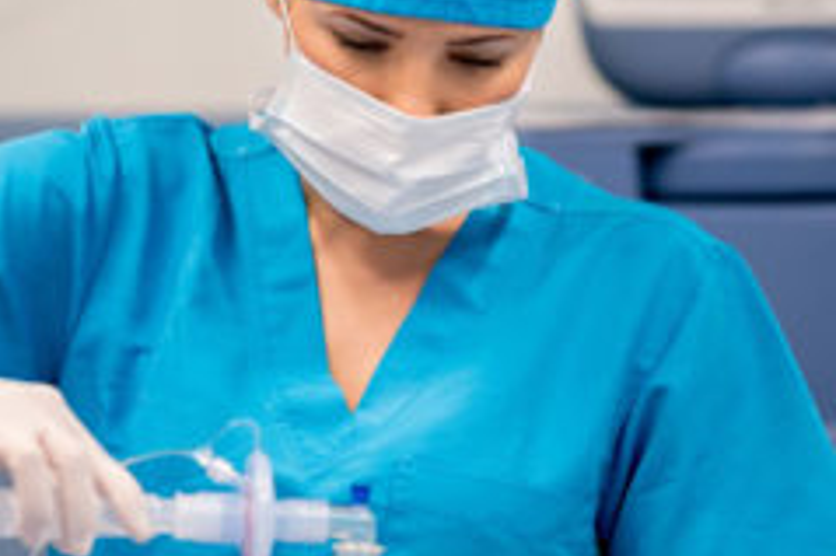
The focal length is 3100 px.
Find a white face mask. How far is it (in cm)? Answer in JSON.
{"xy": [390, 148], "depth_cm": 206.3}
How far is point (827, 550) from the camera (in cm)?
204.4
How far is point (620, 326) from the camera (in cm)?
209.1
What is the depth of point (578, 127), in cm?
253.3
